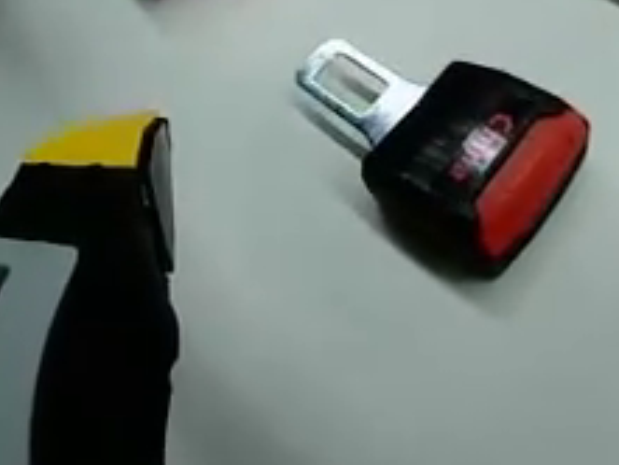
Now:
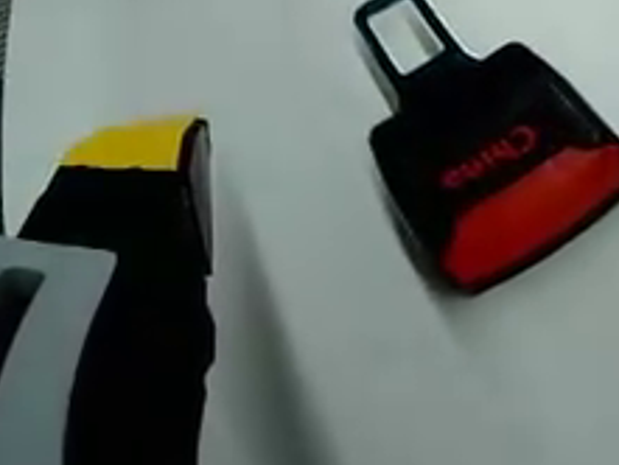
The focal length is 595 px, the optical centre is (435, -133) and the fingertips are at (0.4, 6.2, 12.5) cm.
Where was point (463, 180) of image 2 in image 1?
[467, 169]
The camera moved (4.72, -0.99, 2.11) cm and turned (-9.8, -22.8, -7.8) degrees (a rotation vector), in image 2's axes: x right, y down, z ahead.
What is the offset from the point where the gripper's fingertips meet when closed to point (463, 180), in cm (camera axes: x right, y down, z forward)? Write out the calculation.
Same point in image 1: (467, 169)
Lens distortion: large, but it has little effect on this depth
Without the rotation = (467, 169) rotated by (9.8, 22.8, 7.8) degrees = (674, 88)
Disparity in x = 674 - 463 = 211 px
Pixels from centre = 674 - 435 = 239 px
Depth = (focal length × move right - pixels from centre × move ahead) / disparity = (595 × 4.72 - 239 × 2.11) / 211 = (2808.4 - 504.29) / 211 = 2304.11 / 211 = 10.9 cm
Right of the camera ≈ 0.6 cm
Down from the camera ≈ 6.4 cm
From the fingertips = (right, down, depth) - fingertips = (0.6, 6.4, 10.9) - (0.4, 6.2, 12.5) = (0.2, 0.2, -1.6) cm
Between the fingers? yes
